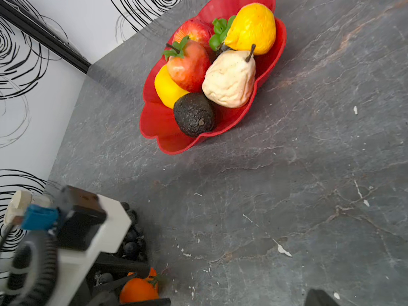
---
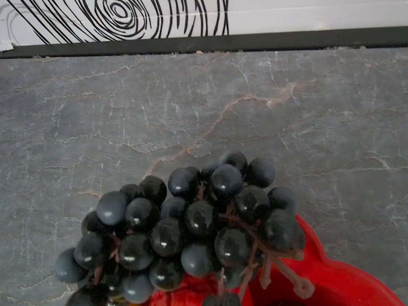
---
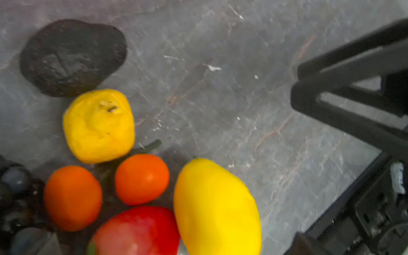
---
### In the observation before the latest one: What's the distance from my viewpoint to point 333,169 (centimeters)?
20.6 centimeters

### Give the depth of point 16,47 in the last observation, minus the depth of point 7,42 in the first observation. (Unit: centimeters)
-55.0 centimeters

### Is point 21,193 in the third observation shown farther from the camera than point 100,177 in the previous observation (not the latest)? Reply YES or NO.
NO

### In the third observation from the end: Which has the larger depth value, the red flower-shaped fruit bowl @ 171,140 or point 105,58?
point 105,58

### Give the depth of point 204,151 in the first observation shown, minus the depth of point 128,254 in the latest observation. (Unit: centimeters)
19.5 centimeters

